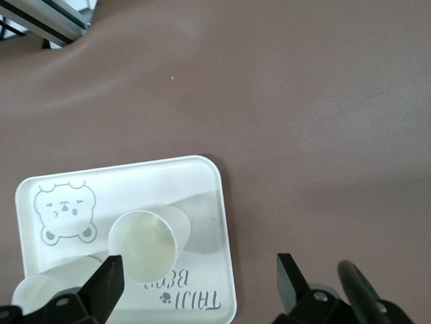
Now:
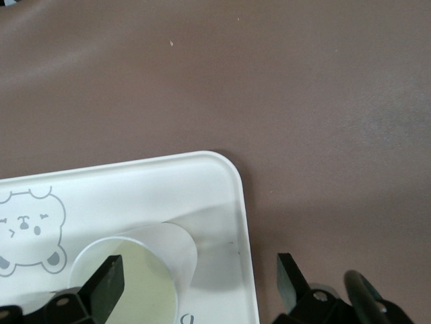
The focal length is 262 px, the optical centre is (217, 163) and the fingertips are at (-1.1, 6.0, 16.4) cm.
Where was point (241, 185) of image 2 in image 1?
[220, 179]
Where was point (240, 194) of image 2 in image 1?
[220, 185]
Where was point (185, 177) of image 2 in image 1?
[181, 173]
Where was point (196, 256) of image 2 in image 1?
[189, 228]
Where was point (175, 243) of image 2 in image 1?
[175, 216]
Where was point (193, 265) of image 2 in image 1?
[187, 233]
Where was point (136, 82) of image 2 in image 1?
[147, 104]
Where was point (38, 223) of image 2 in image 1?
[75, 206]
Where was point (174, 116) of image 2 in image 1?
[174, 130]
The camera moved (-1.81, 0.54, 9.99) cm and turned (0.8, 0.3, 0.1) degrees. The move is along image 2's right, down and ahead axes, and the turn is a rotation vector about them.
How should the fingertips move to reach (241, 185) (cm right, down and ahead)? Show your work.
Same point in image 1: (220, 179)
Lens distortion: small
Corrected for the turn = (220, 179) rotated by (-0.8, -0.3, -0.1) degrees = (219, 183)
Parallax in x = 219 - 241 = -22 px
Pixels from centre = 219 - 217 = 2 px
Depth = (focal length * move right - pixels from centre * move ahead) / parallax = (262 * (-1.81) - 2 * 9.99) / (-22) = (-474.22 - 19.98) / (-22) = -494.2 / (-22) = 22.5 cm
Right of the camera = (x - centre x) * depth / focal length = (241 - 217) * 22.5 / 262 = 2.1 cm
Down from the camera = (y - centre y) * depth / focal length = (185 - 163) * 22.5 / 262 = 1.9 cm
From the fingertips = (right, down, depth) - fingertips = (2.1, 1.9, 22.5) - (-1.1, 6.0, 16.4) = (3.2, -4.1, 6.1) cm
Between the fingers? no
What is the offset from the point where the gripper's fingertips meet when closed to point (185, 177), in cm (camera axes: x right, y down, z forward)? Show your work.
Same point in image 1: (181, 173)
Lens distortion: small
Corrected for the turn = (181, 173) rotated by (-0.8, -0.3, -0.1) degrees = (180, 177)
Parallax in x = 180 - 185 = -5 px, too small to triangulate
Depth by eye: about 23.7 cm
Right of the camera = (x - centre x) * depth / focal length = (185 - 217) * 23.7 / 262 = -2.9 cm
Down from the camera = (y - centre y) * depth / focal length = (177 - 163) * 23.7 / 262 = 1.3 cm
From the fingertips = (right, down, depth) - fingertips = (-2.9, 1.3, 23.7) - (-1.1, 6.0, 16.4) = (-1.8, -4.7, 7.3) cm
Between the fingers? no
